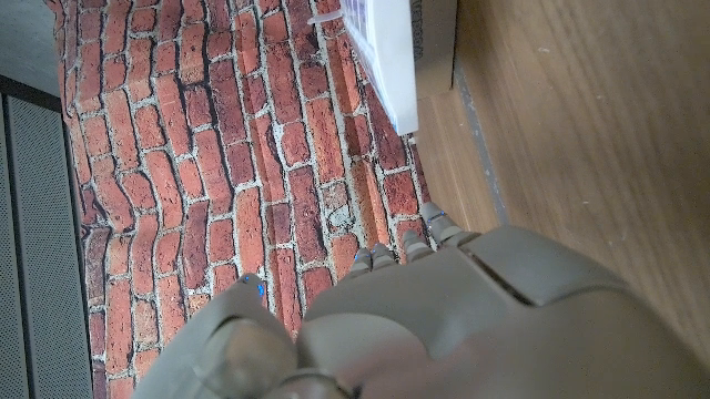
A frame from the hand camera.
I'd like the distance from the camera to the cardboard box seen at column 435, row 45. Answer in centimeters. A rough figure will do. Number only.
24
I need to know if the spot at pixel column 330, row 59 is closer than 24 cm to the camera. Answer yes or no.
no
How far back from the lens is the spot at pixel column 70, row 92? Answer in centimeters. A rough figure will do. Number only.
63
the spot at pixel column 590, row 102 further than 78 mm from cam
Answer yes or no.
yes
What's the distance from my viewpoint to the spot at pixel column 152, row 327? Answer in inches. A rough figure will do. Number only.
22
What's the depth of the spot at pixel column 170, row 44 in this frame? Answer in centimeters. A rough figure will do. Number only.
62
